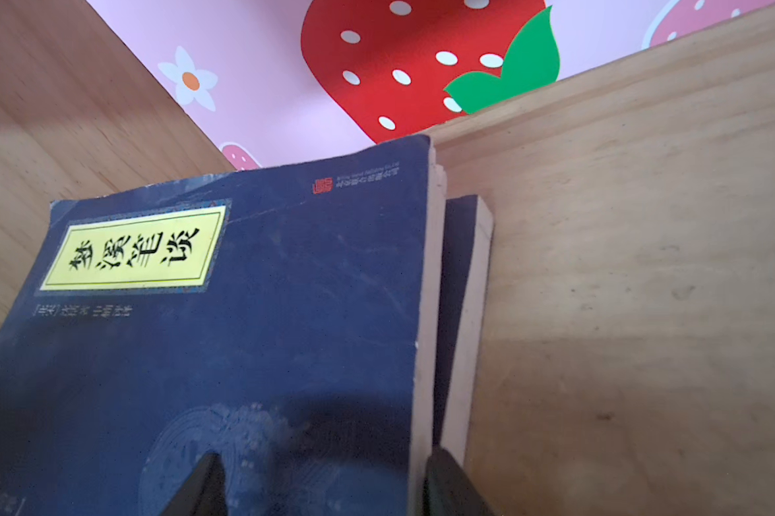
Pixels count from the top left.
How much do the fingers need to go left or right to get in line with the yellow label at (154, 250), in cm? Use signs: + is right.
-5.8
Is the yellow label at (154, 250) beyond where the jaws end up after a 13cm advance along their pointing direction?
Nope
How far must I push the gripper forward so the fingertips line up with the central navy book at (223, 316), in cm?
4.0
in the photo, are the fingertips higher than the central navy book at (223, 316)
Nope
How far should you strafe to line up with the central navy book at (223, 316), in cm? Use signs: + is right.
-2.7
